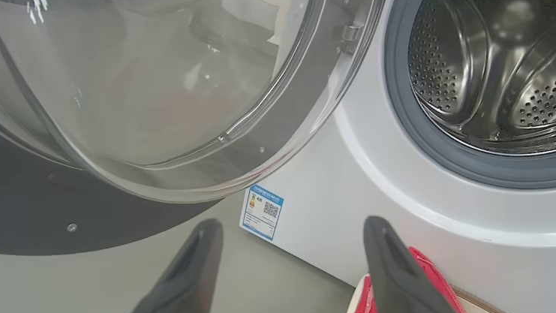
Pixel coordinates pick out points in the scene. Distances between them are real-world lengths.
From the spot at pixel 371,133 to the spot at pixel 454,188 it is 13.9 cm.
Of the spot at pixel 250,267 and the spot at pixel 527,299, the lower depth value goes to the spot at pixel 527,299.
The spot at pixel 454,188 appears at a camera distance of 51.0 cm.
The 3D distance between the spot at pixel 250,267 and the spot at pixel 527,299 comes to 44.6 cm.
The scene depth at the spot at pixel 368,202 is 56.1 cm.
